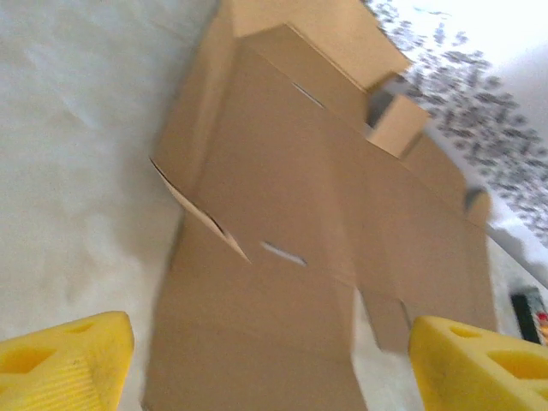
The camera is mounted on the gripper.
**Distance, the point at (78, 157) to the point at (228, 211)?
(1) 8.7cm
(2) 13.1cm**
1

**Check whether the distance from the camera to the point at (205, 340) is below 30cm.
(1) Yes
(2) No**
1

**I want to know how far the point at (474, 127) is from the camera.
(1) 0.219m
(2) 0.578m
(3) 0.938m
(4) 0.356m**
4

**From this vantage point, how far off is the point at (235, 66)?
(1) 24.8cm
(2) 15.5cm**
1

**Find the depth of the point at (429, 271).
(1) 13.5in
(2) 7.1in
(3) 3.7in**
1

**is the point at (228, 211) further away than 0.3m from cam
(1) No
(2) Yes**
1

